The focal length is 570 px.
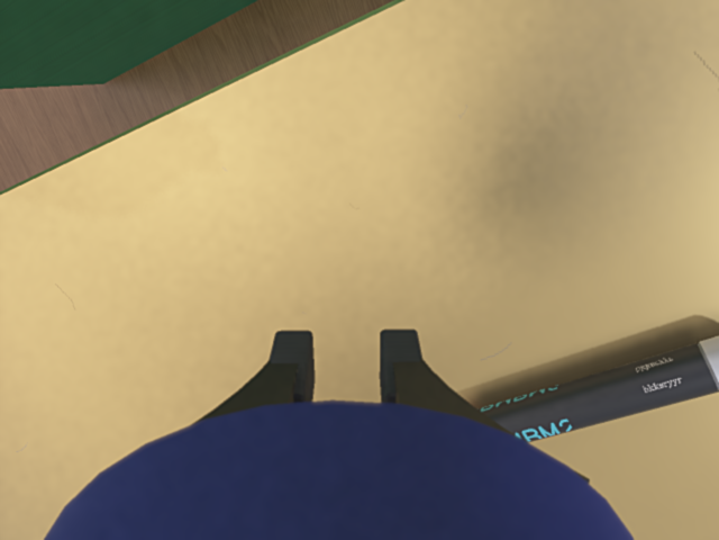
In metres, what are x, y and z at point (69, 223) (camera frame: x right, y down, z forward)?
(-0.148, -0.024, 0.291)

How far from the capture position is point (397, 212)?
0.235 meters

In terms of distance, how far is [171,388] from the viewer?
0.307 m

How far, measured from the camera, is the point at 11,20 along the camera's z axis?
809mm

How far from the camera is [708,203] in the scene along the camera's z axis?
0.199 metres

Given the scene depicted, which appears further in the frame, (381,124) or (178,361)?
(178,361)

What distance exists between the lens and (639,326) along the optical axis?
220mm

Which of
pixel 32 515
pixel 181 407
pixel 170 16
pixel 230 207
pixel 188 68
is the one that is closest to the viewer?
pixel 230 207

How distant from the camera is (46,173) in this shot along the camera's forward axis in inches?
11.22

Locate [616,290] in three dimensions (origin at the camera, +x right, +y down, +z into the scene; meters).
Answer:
(0.098, 0.008, 0.218)

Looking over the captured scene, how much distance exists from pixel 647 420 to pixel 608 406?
3.0 cm

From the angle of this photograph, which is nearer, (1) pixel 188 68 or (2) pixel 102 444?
(2) pixel 102 444

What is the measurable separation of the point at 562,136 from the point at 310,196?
0.103 m

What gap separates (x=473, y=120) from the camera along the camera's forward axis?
0.214 metres

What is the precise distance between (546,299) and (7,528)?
401 millimetres

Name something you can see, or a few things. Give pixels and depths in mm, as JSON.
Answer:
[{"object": "marker", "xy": [612, 393], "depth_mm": 214}]

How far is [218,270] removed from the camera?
27.2cm

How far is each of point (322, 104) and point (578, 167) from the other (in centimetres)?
10.1
